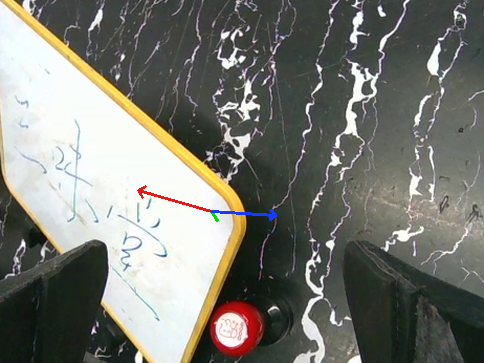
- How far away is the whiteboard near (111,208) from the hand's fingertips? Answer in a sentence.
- Right now, the whiteboard near (111,208) is 18.6 centimetres from the gripper tips.
